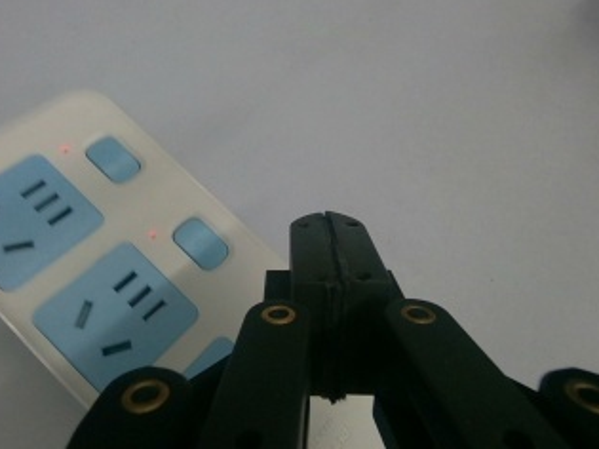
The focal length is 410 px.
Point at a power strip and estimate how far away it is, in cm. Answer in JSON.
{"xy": [115, 265], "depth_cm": 12.5}
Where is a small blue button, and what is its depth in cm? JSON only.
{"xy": [109, 156], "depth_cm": 13.9}
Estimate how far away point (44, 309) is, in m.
0.12
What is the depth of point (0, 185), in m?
0.13
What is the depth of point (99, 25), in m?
0.20
